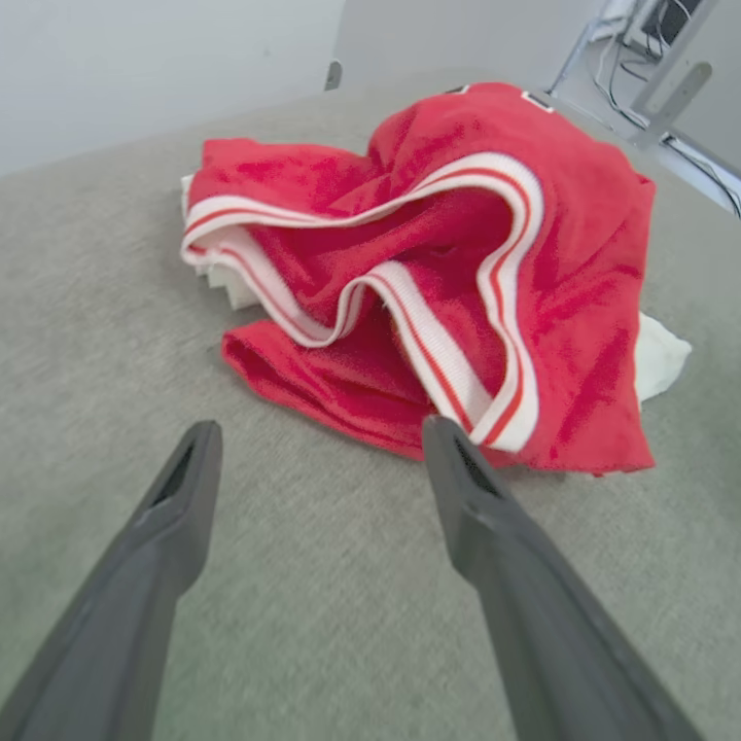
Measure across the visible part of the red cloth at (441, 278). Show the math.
True size ≈ 15.5 cm
Opposite edges: (243, 278), (642, 278)
Apparent size = 642 - 243 = 399 px
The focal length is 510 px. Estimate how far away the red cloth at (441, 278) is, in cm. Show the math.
Depth = focal length × true size / apparent size = 510 × 15.5 / 399 = 19.8 cm
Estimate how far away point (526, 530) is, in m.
0.076
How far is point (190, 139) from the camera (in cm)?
29.5
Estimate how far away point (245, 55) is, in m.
0.440
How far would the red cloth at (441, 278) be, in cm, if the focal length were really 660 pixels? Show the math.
Depth = focal length × true size / apparent size = 660 × 15.5 / 399 = 25.6 cm
